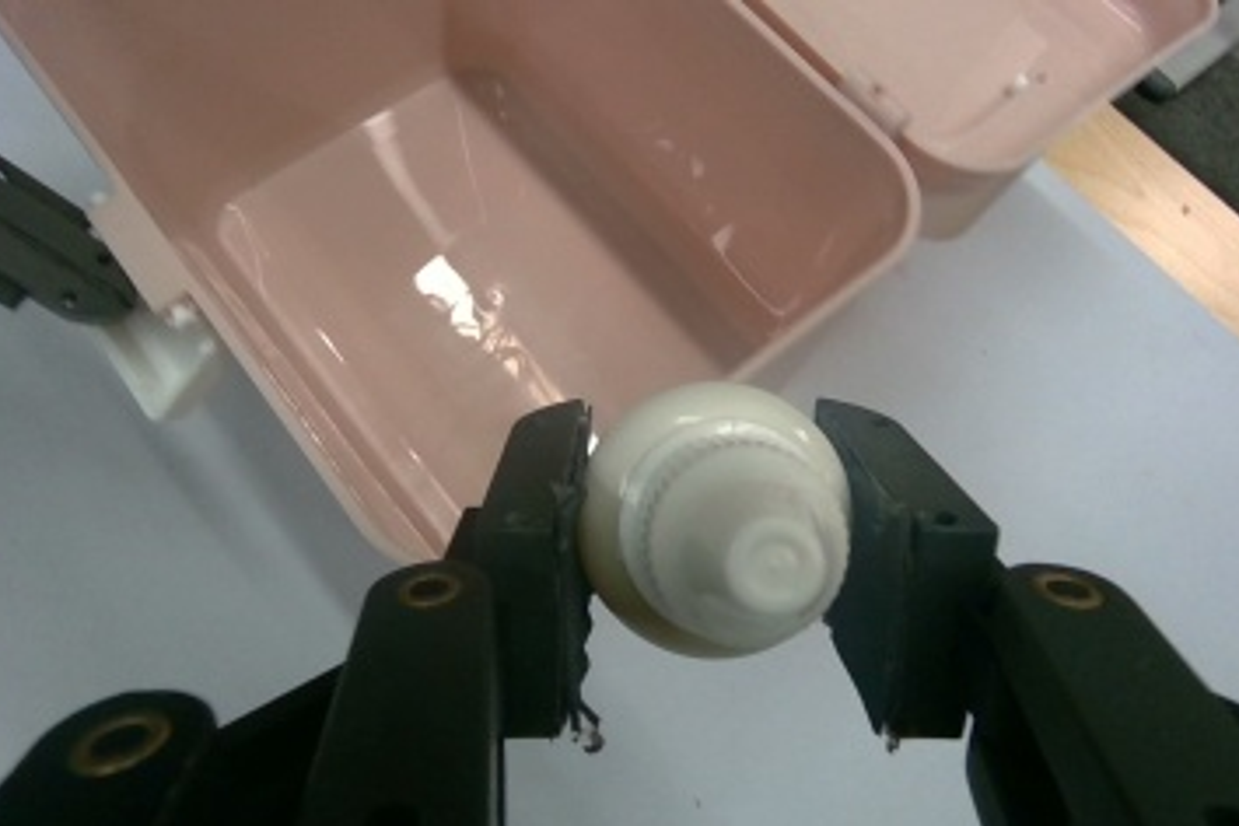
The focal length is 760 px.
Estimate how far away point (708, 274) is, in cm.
30.8
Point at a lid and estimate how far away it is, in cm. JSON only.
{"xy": [974, 75], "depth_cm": 25.0}
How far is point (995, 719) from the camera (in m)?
0.07
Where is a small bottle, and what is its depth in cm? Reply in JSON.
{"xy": [715, 484], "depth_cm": 7.7}
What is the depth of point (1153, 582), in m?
0.29
